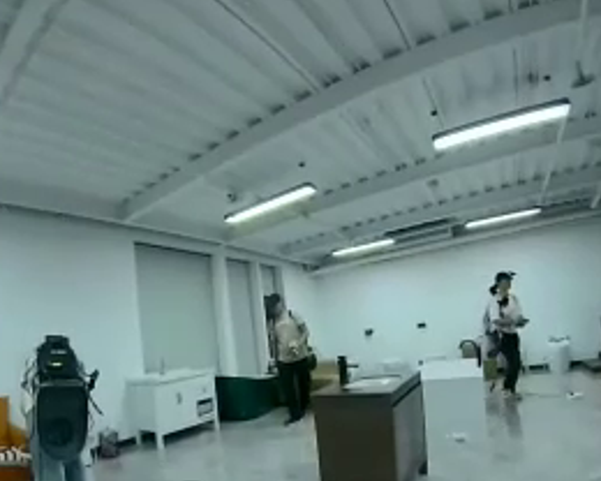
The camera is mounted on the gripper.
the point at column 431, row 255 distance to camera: 6.1 m
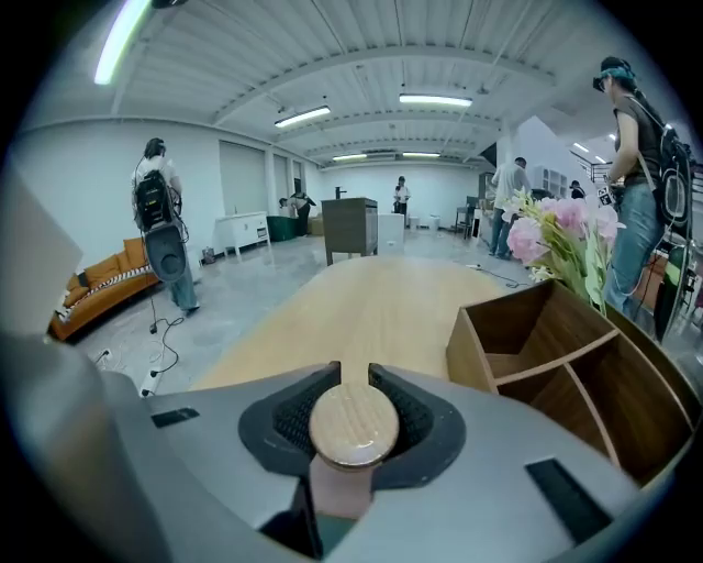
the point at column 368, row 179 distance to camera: 5.2 m
